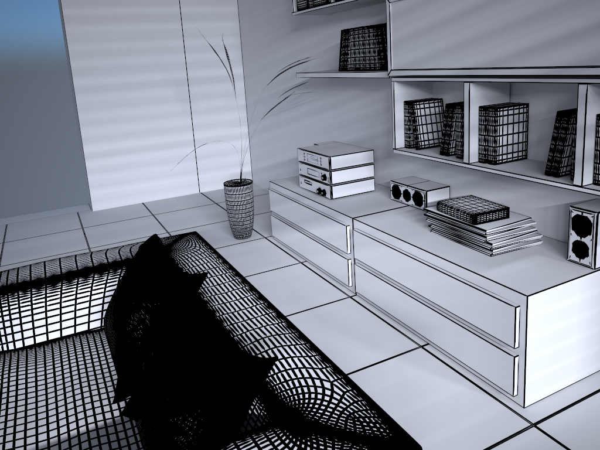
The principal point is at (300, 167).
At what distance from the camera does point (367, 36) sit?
119 inches

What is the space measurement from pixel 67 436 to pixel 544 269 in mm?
1753

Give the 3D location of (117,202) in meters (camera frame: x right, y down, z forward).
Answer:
(-1.80, 0.34, 5.09)

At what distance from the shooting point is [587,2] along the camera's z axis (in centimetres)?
173

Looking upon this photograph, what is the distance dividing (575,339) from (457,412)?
542 mm

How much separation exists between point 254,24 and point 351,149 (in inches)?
89.1

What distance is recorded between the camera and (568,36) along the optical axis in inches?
71.2

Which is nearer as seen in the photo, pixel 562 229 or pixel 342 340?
pixel 562 229

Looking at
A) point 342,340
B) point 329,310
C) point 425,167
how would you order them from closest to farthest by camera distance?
point 342,340 < point 329,310 < point 425,167

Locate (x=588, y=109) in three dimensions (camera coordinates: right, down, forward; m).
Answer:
(1.02, -0.21, 1.82)

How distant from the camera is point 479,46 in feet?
7.13

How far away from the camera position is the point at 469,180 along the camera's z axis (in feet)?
9.04

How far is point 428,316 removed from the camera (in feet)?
7.56

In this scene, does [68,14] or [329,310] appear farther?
[68,14]

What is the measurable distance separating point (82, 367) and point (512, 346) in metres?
1.55

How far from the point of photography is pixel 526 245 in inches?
88.2

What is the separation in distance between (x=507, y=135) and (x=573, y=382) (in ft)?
3.40

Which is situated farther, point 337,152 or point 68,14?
point 68,14

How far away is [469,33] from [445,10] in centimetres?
19

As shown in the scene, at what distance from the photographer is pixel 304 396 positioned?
47.3 inches

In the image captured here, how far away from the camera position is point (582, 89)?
1.81 metres

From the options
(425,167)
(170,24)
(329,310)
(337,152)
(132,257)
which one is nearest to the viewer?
(132,257)

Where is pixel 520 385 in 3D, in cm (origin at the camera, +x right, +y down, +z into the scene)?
(82, 81, 191)
